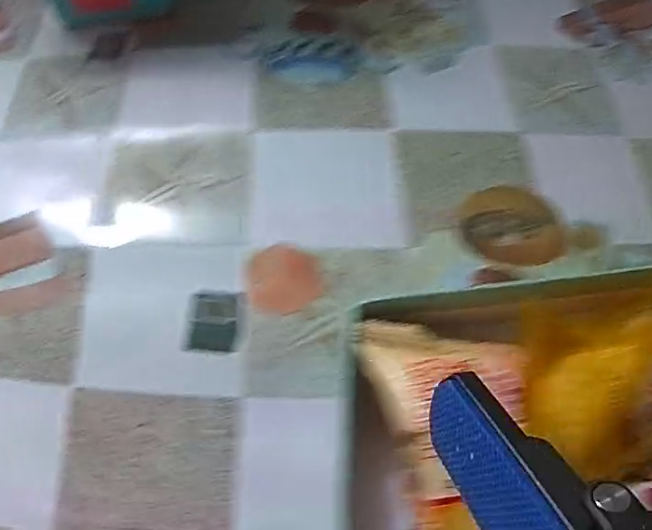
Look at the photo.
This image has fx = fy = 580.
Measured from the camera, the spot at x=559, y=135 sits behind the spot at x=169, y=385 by 6 cm.
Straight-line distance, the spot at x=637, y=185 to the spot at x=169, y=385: 24 cm.
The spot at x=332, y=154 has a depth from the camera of 26 cm.
